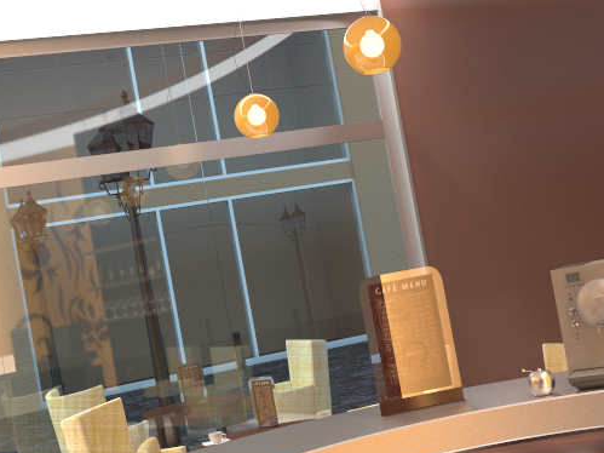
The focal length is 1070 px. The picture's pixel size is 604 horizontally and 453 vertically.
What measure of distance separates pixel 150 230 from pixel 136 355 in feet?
2.96

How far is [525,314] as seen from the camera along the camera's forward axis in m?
7.29

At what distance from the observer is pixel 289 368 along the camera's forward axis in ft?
26.4

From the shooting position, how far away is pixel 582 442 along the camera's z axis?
3.11 metres

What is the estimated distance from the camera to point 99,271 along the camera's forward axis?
7606mm

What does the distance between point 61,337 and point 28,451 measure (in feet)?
2.63

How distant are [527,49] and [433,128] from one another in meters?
1.40

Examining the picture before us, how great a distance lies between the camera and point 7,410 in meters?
7.28

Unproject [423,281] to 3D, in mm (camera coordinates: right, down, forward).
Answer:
(365, 166, 3233)

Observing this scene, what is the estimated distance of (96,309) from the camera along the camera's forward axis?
7.57 metres

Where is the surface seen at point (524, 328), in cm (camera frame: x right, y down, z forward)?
(152, 70, 733)

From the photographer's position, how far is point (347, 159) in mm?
8414

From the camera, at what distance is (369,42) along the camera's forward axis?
17.5ft

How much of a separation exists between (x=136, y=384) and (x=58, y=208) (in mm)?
1356

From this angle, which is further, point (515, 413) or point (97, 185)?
point (97, 185)

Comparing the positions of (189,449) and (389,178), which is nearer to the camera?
(189,449)

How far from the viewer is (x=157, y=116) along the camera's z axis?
788 centimetres

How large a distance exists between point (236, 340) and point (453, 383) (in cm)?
480

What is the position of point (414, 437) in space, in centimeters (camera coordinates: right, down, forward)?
(31, 58, 293)

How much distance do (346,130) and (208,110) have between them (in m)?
1.12

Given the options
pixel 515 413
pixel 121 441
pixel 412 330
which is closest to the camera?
pixel 515 413

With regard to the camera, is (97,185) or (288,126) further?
(288,126)

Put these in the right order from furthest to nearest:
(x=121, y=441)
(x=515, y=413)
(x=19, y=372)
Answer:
(x=19, y=372)
(x=121, y=441)
(x=515, y=413)
